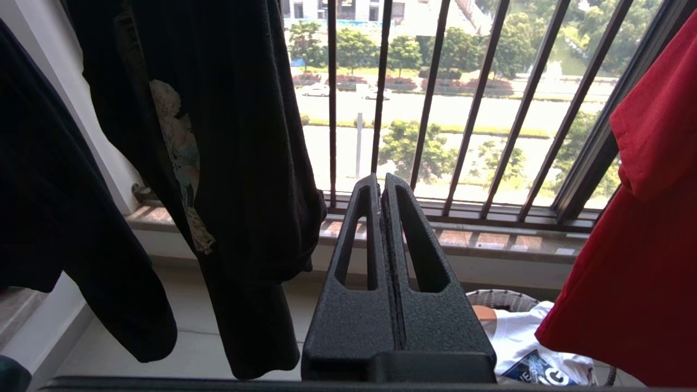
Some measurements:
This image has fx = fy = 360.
* **the white T-shirt at (x=523, y=338) depth value:** 83.8 cm
* **distance camera to point (x=519, y=246):** 121.0 cm
* **range to point (x=98, y=369):** 116.3 cm
* **viewer distance to point (x=580, y=17):** 82.1 cm
* **depth to point (x=540, y=310):** 91.0 cm
* **point (x=491, y=224) depth:** 123.2 cm
* **camera-to-point (x=87, y=336) distance:** 124.4 cm
* **the white T-shirt at (x=523, y=338) to point (x=98, y=369) dist:** 130.2 cm
